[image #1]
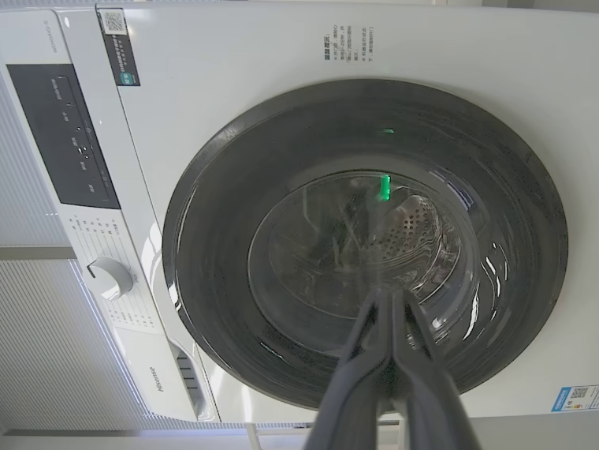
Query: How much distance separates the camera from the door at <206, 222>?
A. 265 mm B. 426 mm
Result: B
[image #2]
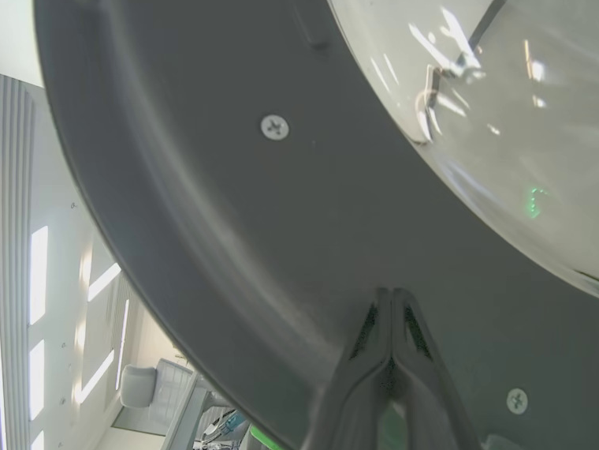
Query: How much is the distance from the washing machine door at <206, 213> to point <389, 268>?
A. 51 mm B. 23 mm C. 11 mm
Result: A
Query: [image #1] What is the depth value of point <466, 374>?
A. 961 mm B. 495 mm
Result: B
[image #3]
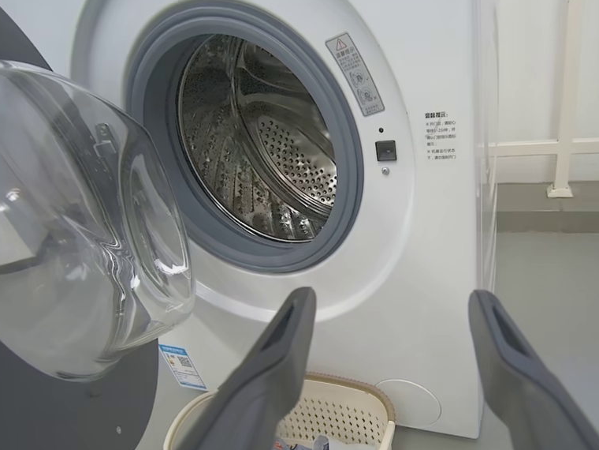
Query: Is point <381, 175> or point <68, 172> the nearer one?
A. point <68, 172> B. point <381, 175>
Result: A
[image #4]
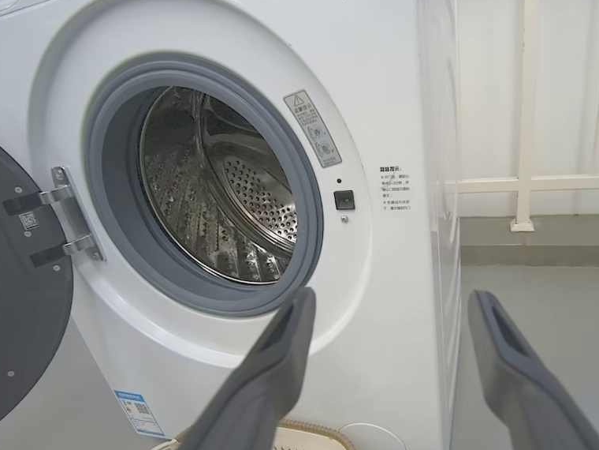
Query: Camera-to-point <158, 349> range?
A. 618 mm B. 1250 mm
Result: A
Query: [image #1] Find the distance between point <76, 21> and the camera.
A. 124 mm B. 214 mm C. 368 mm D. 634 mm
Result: C
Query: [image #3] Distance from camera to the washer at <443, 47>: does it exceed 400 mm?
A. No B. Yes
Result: A
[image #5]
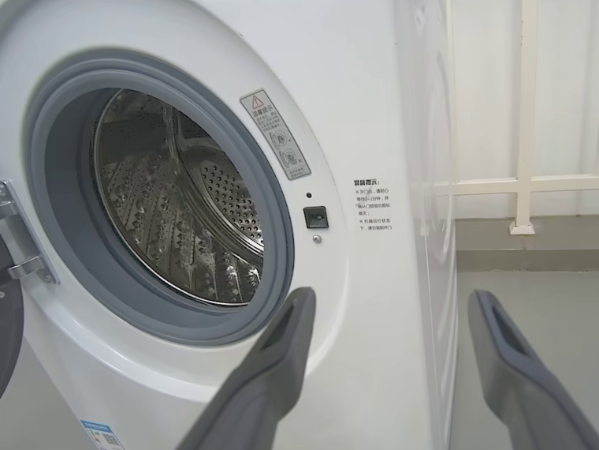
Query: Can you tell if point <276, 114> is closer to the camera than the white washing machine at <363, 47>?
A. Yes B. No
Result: B
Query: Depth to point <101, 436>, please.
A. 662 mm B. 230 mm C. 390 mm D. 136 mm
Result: A
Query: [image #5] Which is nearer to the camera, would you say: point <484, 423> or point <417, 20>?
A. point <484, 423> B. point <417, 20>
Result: B
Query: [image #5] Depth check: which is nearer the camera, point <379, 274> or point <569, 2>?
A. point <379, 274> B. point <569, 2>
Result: A
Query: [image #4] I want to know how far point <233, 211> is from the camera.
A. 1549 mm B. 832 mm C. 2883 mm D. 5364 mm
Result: B
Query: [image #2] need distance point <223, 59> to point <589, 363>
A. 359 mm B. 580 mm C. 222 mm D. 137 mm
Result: D
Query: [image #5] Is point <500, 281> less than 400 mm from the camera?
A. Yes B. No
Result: B
